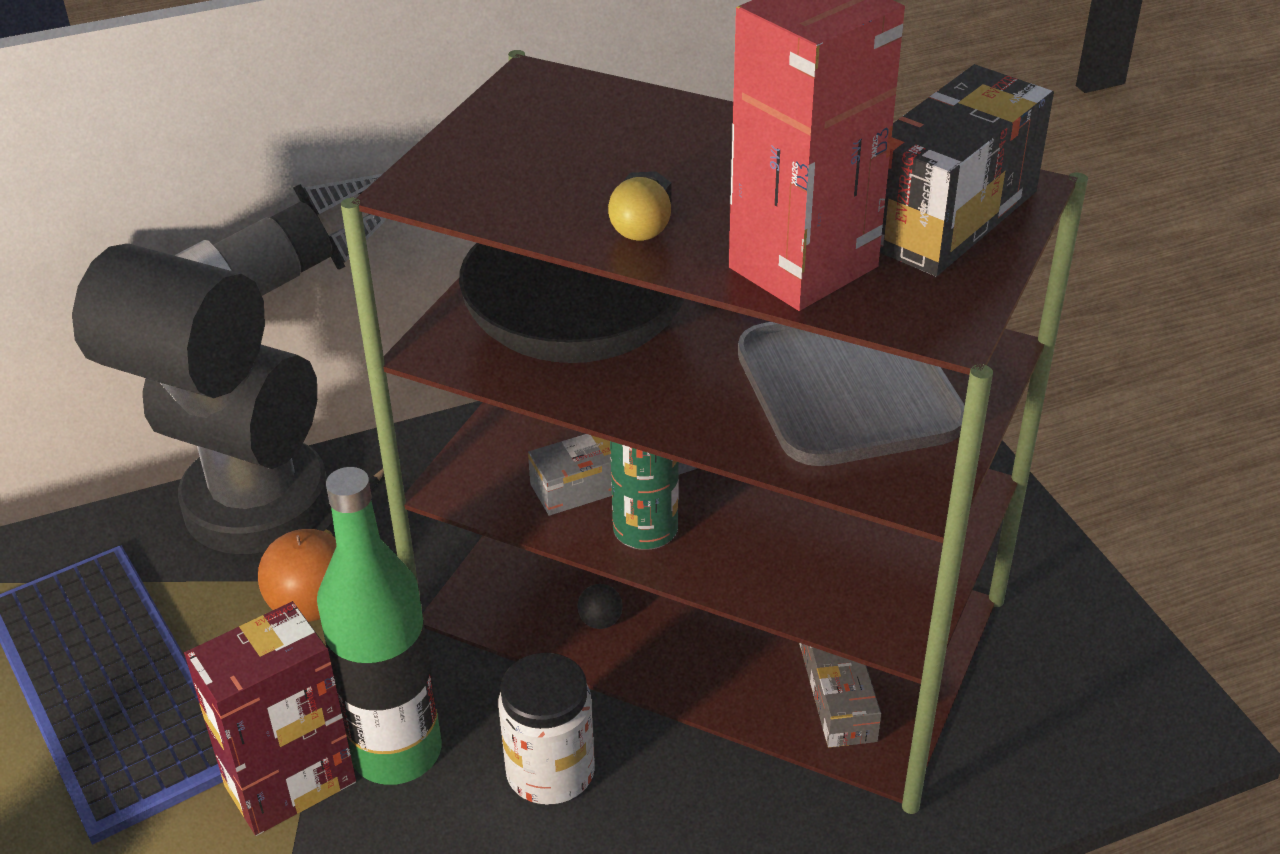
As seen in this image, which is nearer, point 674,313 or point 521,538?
point 674,313

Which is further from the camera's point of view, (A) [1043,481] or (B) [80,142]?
(A) [1043,481]

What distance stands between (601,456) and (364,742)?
0.975 feet

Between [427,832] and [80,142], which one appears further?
[80,142]

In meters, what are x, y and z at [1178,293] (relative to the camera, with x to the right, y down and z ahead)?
(0.966, -0.239, 2.841)

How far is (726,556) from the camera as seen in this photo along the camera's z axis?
126.8 cm

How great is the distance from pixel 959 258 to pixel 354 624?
19.99 inches

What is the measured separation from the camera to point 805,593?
1.236m

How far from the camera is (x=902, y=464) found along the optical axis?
113.0 cm

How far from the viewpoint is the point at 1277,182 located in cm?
311.5

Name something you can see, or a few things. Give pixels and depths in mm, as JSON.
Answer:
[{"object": "tray", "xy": [845, 396], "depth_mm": 1183}]

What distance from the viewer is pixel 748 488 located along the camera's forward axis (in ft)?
4.357

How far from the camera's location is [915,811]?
4.133 ft

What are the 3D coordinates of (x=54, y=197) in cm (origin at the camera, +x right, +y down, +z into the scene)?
(-56.3, -22.1, 152.3)

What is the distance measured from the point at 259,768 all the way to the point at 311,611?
0.665 feet

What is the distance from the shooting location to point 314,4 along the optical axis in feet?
4.935

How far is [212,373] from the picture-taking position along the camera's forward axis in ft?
4.305

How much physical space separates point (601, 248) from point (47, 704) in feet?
2.112
